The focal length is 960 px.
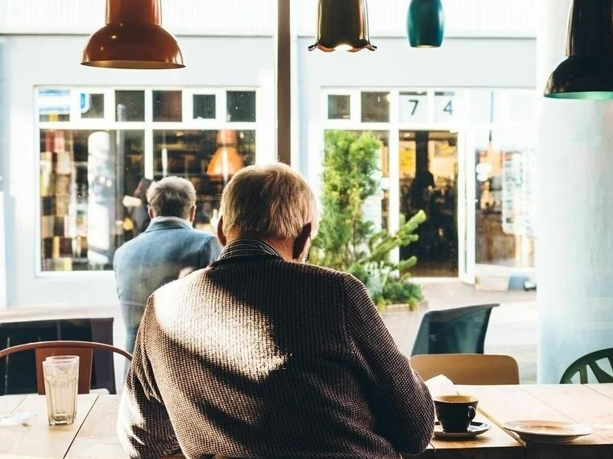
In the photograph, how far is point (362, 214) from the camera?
451cm

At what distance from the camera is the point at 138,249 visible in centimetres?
427

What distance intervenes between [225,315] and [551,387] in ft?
4.98

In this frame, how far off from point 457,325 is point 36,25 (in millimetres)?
2363

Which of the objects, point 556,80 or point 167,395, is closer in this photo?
point 167,395

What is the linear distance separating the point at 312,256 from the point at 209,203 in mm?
537

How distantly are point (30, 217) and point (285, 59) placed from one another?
1.35 metres

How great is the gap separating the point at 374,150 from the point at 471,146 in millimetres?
478

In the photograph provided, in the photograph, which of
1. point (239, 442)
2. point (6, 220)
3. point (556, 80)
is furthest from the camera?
point (6, 220)

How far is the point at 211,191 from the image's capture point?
173 inches

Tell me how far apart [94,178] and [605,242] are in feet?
7.66

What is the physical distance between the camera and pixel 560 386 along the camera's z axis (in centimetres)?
302

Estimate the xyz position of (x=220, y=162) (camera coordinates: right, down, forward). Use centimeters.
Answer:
(-40, -31, 442)

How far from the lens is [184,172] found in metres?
4.39

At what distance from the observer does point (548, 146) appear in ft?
14.4

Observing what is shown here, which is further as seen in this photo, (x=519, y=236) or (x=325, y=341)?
(x=519, y=236)

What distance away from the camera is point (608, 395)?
2.86m

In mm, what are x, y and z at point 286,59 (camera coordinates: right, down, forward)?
(-90, -762, 4276)

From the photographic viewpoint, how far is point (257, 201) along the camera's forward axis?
2017 mm

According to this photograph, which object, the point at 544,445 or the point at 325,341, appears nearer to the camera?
the point at 325,341

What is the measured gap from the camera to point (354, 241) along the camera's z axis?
14.7ft

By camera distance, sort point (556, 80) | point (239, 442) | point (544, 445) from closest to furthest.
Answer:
point (239, 442) < point (544, 445) < point (556, 80)

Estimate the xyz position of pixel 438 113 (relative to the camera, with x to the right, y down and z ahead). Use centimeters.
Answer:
(64, -56, 464)
